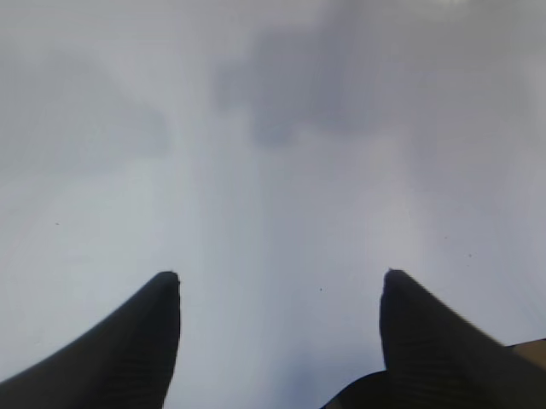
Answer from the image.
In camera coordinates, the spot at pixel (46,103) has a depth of 233 mm.
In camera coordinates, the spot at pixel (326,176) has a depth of 264 mm.
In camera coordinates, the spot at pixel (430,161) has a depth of 273 mm.
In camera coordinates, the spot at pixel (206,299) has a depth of 259 mm.
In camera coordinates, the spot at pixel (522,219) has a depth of 289 mm.
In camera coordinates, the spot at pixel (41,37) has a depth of 228 mm.
